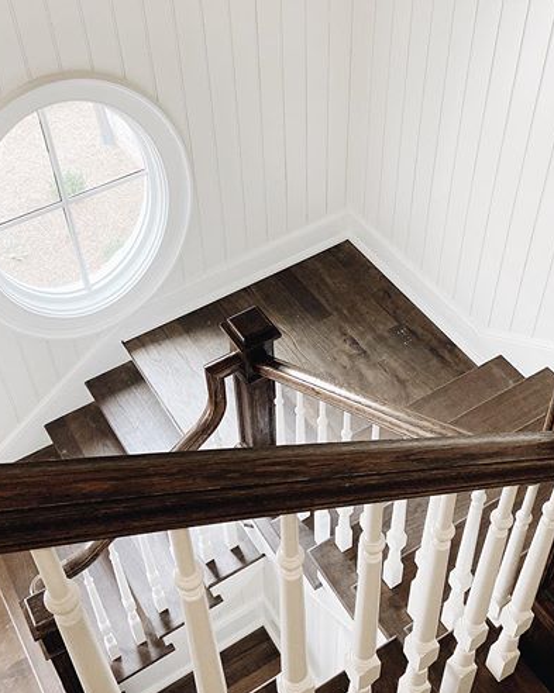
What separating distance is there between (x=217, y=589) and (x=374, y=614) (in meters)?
2.51

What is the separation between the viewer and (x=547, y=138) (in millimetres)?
3144

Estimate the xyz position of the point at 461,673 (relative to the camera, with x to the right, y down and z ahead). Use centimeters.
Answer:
(32, 56, 160)

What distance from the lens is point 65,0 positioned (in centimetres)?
298

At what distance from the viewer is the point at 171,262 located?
3983 millimetres

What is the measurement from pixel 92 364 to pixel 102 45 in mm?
1492

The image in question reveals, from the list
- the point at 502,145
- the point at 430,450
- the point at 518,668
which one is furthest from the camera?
the point at 502,145

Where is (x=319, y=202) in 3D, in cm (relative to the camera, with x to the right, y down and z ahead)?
(21, -71, 435)

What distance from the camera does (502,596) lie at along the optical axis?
1663 millimetres

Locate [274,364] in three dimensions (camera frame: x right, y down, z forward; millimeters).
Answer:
(-8, 46, 2412)

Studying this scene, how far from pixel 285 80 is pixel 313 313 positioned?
1.11 metres

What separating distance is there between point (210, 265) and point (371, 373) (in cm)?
90

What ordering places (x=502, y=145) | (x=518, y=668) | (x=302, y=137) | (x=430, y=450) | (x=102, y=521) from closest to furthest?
(x=102, y=521)
(x=430, y=450)
(x=518, y=668)
(x=502, y=145)
(x=302, y=137)

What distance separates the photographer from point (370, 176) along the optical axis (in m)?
4.26

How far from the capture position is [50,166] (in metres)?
3.52

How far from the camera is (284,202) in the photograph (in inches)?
165

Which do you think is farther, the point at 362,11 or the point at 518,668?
the point at 362,11

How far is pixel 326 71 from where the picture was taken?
3.85 m

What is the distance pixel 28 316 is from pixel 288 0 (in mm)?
1671

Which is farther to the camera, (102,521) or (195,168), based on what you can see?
(195,168)

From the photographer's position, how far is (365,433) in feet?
11.3

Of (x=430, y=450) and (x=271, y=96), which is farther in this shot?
(x=271, y=96)

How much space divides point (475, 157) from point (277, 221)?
3.57ft
